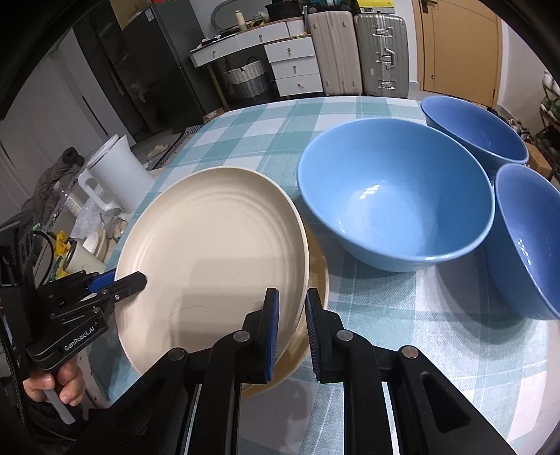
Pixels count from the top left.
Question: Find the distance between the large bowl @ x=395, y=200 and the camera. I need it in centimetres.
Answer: 23.1 centimetres.

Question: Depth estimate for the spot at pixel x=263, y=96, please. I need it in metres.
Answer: 1.720 metres.

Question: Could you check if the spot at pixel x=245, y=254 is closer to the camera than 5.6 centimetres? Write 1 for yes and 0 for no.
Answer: 0

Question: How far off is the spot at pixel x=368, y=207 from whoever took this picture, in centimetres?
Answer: 23.3 centimetres.

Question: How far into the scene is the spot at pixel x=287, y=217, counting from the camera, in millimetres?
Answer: 136 millimetres.

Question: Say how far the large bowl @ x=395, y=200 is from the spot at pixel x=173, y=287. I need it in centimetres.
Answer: 24.5 centimetres.

